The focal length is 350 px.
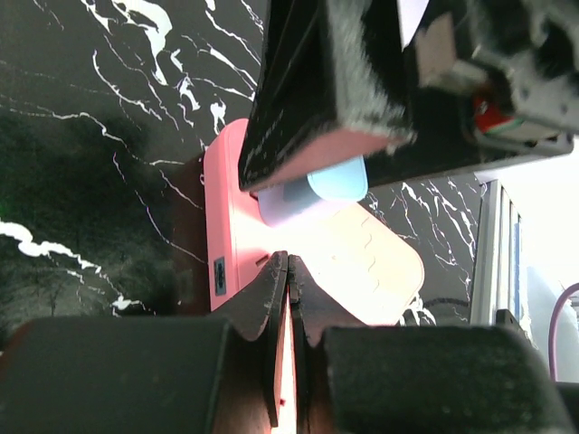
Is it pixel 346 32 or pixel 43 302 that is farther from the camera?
pixel 43 302

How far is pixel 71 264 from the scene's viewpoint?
131 millimetres

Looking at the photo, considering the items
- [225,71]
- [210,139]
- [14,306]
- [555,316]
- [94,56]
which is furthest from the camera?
[555,316]

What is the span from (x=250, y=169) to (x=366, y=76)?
6.5cm

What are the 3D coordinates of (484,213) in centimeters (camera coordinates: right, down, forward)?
(25.0, -0.8, 45.2)

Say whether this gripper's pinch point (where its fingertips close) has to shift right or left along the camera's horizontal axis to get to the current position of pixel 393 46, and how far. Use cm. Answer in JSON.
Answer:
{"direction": "right", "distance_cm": 2.3}

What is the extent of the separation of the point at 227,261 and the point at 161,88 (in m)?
0.098

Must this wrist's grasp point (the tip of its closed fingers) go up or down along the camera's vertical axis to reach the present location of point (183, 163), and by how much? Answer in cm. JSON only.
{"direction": "up", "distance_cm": 4.8}

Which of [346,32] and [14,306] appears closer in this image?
[346,32]

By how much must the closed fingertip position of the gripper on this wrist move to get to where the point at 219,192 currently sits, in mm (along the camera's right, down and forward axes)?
(-29, -32, 5)

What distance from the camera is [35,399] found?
30mm

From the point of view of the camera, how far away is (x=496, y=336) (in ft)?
0.112

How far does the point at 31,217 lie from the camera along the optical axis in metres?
0.127

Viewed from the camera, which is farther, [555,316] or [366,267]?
[555,316]

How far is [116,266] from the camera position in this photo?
14.2 cm

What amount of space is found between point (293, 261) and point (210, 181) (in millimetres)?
59

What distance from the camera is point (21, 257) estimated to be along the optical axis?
0.122 meters

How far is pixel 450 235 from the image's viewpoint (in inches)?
14.09

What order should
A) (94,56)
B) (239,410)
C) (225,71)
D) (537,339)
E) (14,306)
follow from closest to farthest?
(239,410) → (14,306) → (94,56) → (225,71) → (537,339)

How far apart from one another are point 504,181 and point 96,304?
55.7 cm

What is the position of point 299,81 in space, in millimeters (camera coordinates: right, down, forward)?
(3, -38, 98)

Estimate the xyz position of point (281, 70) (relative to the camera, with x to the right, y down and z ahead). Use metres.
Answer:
(-0.003, -0.044, 0.103)

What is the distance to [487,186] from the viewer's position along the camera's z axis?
19.88 inches

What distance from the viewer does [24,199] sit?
0.417 feet

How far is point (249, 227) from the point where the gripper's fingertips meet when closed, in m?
0.023

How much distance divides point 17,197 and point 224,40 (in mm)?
150

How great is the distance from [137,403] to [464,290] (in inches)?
14.52
